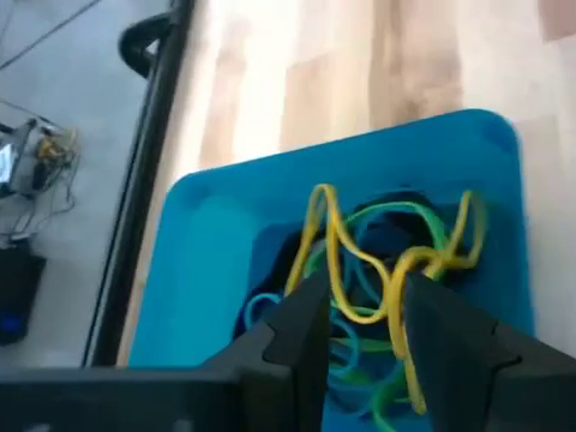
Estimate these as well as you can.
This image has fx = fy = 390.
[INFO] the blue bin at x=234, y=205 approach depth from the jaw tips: 12.9 cm
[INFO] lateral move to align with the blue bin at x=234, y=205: 7.0 cm to the left
